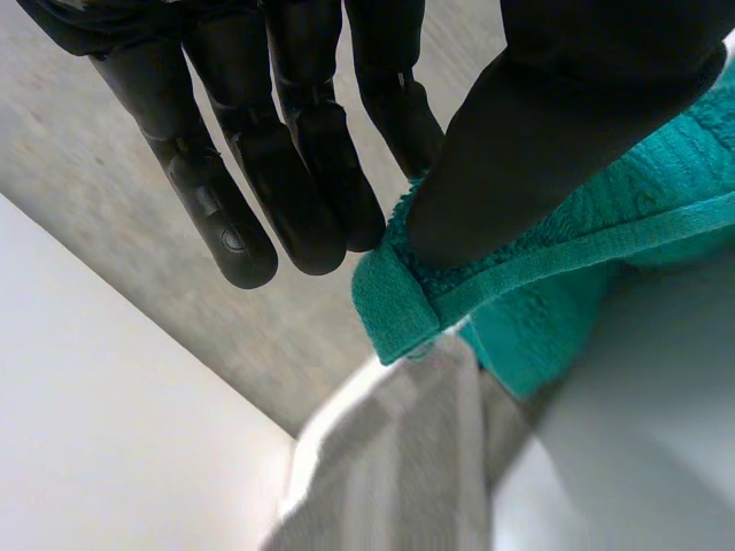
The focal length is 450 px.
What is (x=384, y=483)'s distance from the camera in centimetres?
31.7

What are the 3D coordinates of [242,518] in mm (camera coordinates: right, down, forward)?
(-136, 259, 484)

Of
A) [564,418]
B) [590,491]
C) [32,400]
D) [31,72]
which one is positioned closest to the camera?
[590,491]

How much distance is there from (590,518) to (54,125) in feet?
2.375

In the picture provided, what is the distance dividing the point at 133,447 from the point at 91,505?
0.083 meters

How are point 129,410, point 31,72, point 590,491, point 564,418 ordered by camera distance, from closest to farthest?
point 590,491, point 564,418, point 129,410, point 31,72

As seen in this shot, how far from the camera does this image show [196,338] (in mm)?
668

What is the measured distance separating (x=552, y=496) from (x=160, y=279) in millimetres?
578

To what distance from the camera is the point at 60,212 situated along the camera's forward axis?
61.9cm

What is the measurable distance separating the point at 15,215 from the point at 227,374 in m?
0.354

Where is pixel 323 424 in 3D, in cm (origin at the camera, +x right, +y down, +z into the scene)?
(-6.5, 20.8, 64.5)

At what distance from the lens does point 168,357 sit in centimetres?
61.2

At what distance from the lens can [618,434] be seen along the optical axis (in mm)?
250

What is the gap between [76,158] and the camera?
1.986ft

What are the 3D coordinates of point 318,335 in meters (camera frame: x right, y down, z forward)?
(-0.075, 0.085, 0.679)

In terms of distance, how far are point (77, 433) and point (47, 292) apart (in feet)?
0.661

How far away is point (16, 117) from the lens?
0.590 m

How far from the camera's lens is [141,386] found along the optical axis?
0.528 meters

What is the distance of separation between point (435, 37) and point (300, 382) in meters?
0.532

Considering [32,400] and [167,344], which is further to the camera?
[167,344]

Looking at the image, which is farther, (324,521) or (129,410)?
(129,410)

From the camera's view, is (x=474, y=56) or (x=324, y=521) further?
(x=474, y=56)

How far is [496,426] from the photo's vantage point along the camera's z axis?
30.9 centimetres
